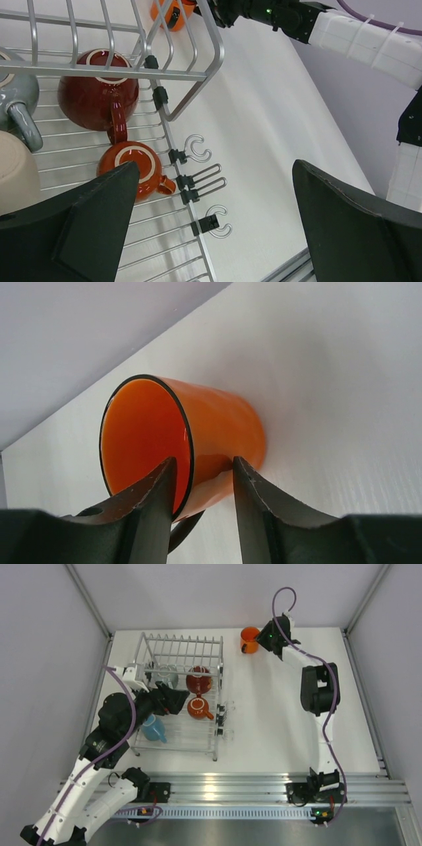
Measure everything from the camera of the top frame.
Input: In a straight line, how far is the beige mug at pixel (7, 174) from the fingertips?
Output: 19.1 cm away.
